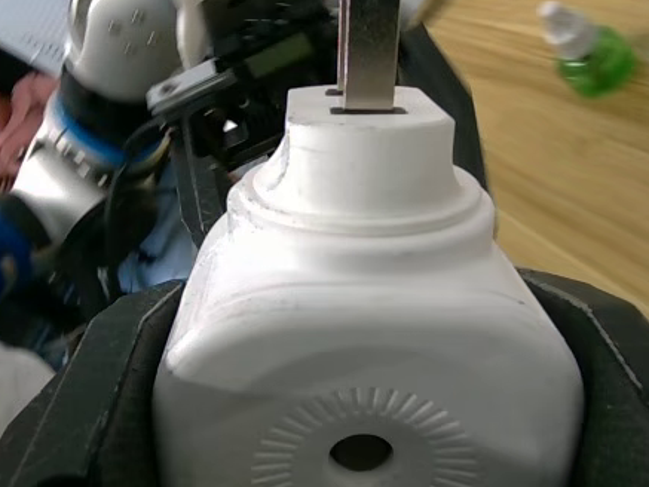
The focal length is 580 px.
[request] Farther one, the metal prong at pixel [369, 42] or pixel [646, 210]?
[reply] pixel [646, 210]
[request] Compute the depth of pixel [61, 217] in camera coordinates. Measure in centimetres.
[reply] 31.0 centimetres
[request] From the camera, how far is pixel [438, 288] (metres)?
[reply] 0.070 metres
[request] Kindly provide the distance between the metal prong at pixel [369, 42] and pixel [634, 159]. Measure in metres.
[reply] 0.371 metres
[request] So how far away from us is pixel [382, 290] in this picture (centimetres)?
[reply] 6.9 centimetres
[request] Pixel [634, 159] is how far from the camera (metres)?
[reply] 0.387 metres
